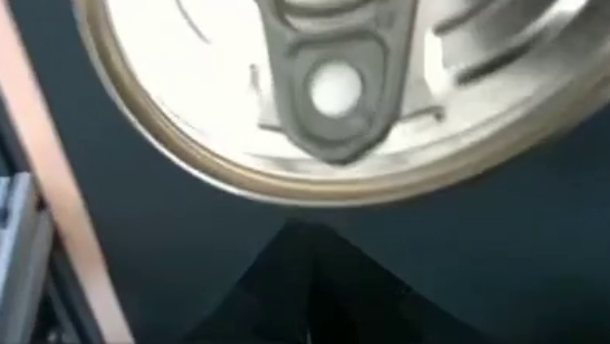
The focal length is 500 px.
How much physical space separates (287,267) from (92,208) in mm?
139

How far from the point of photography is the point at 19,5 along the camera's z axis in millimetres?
170

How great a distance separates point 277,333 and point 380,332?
13 millimetres

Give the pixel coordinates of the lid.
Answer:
[384,13]

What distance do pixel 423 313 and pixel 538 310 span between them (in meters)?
0.110

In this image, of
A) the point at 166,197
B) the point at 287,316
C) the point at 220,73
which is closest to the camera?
the point at 287,316

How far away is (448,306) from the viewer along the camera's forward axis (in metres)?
0.170

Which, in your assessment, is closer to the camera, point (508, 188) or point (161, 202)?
point (508, 188)

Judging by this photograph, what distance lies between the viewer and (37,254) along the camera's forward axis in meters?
0.196

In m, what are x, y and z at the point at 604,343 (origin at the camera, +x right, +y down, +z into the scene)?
(0.090, 0.051, 0.160)

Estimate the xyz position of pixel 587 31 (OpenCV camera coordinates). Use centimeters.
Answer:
(7.2, -3.6, 13.4)

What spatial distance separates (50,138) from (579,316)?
0.192 metres

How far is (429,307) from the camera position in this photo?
7.2cm

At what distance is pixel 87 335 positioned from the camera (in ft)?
0.723

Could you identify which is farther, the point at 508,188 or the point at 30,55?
the point at 30,55

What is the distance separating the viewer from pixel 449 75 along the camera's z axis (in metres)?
0.145

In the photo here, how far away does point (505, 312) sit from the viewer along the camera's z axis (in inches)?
6.46

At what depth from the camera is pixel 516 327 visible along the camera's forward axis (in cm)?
16.4
